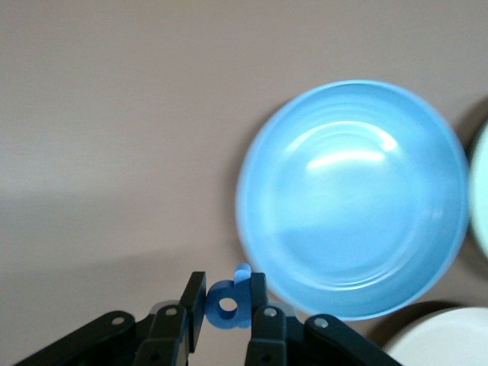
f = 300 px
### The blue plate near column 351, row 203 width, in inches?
That'd be about 7.9 inches.

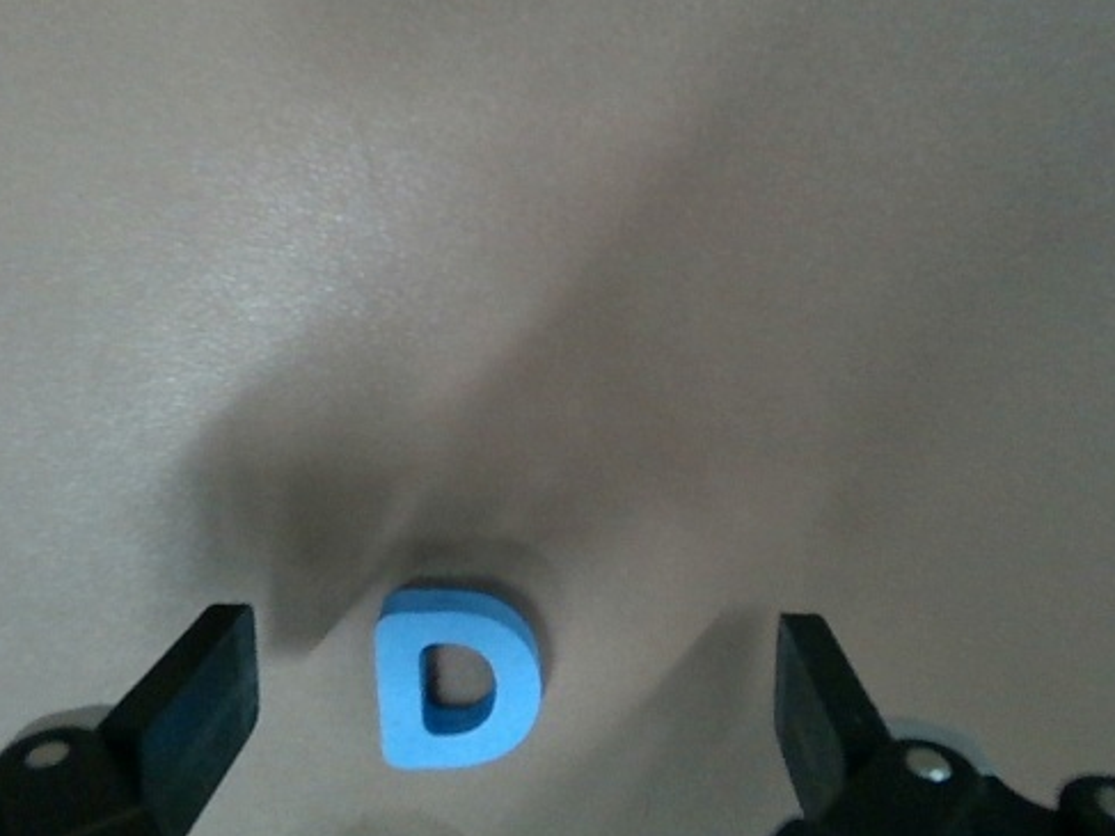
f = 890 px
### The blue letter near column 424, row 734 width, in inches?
That'd be about 1.1 inches.

